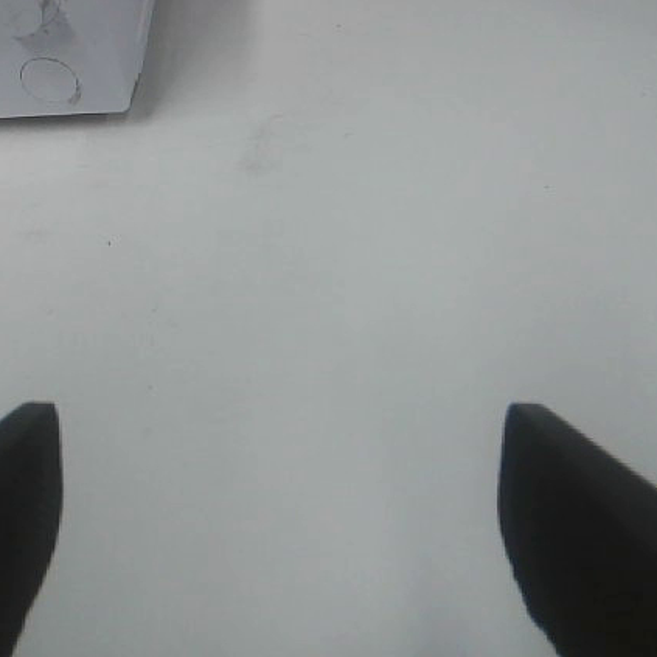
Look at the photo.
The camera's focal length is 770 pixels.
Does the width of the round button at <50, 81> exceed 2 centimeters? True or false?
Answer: True.
